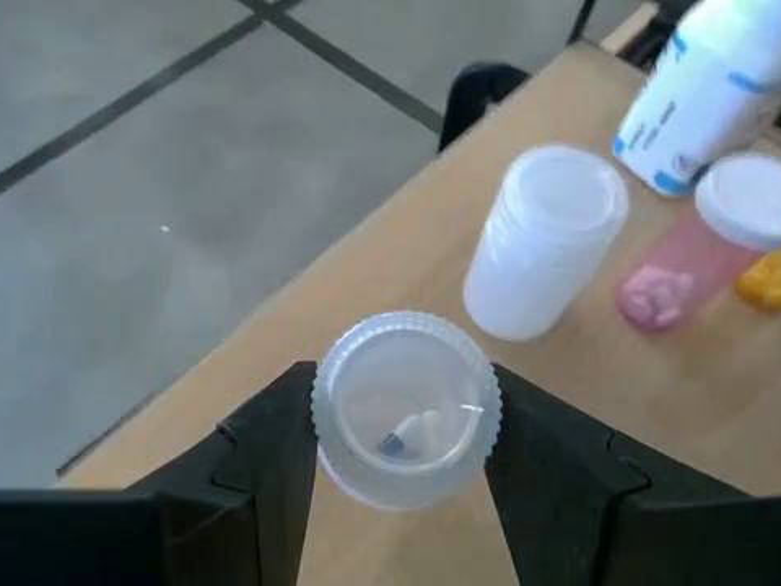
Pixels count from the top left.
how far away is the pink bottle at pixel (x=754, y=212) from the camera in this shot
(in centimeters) Its depth is about 13.2 cm.
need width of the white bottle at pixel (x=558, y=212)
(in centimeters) Roughly 3.2 cm.
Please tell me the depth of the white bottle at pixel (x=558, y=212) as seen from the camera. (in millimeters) It's 133 mm away.
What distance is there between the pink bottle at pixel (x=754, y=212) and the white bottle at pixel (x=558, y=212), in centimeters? Estimated: 4.9 cm.
